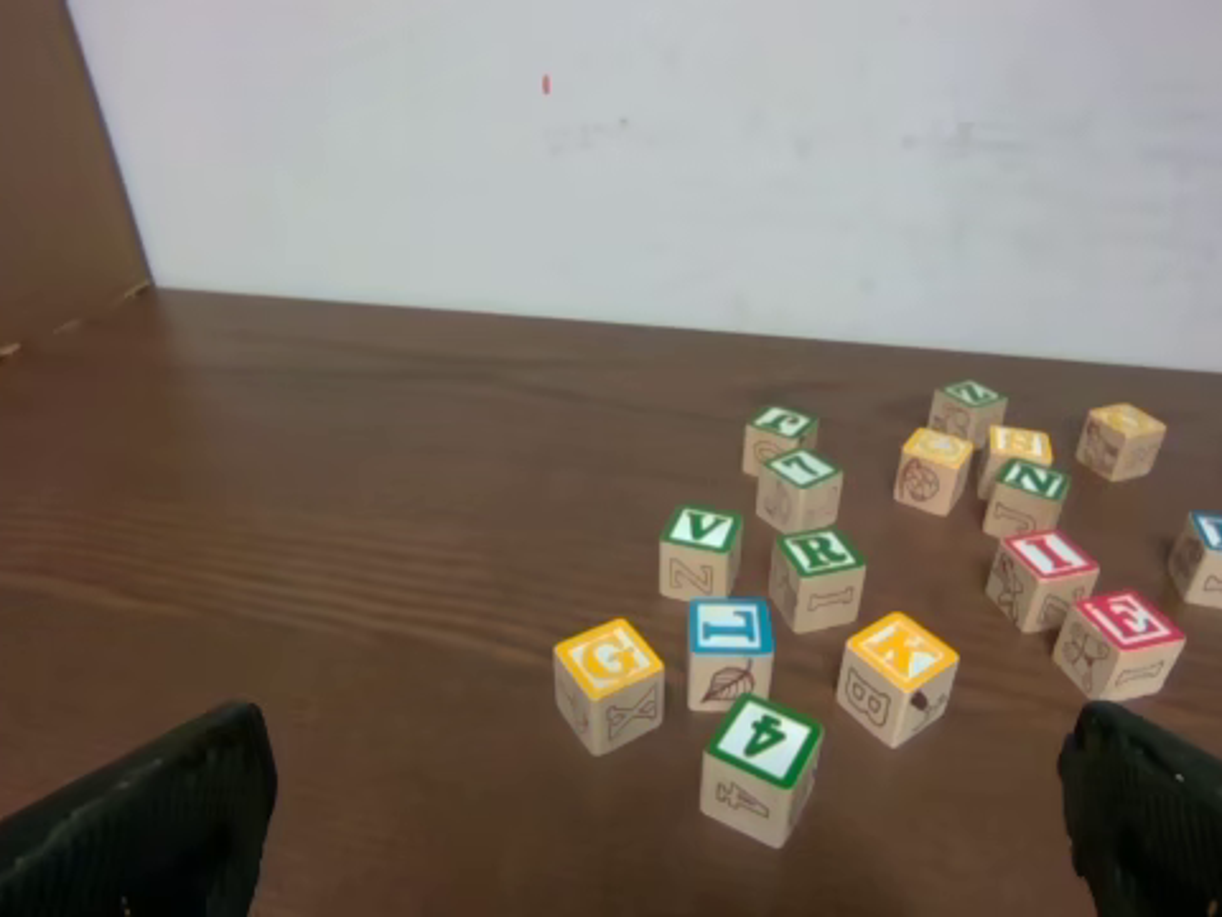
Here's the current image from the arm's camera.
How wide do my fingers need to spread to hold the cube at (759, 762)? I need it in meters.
Close to 0.034 m.
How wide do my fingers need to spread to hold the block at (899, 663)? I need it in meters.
Close to 0.042 m.
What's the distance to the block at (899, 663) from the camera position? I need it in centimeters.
Roughly 29.3 cm from the viewpoint.
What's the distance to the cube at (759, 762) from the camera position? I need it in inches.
The cube at (759, 762) sits about 10.1 in away.
